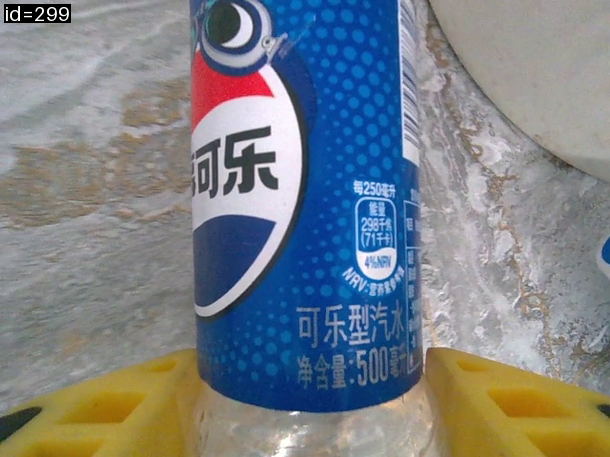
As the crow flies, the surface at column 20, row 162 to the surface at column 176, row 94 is 5.6 centimetres.
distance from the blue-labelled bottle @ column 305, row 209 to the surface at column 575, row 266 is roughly 12.4 centimetres
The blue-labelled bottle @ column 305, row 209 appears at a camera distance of 6.2 centimetres.
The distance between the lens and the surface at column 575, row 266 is 13.6 centimetres.
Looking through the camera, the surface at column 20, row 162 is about 12.3 centimetres away.
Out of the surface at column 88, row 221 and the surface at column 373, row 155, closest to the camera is the surface at column 373, row 155.
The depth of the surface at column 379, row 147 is 6.6 centimetres.
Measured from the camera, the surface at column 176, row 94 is 12.8 centimetres away.
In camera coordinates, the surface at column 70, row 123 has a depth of 12.5 centimetres.
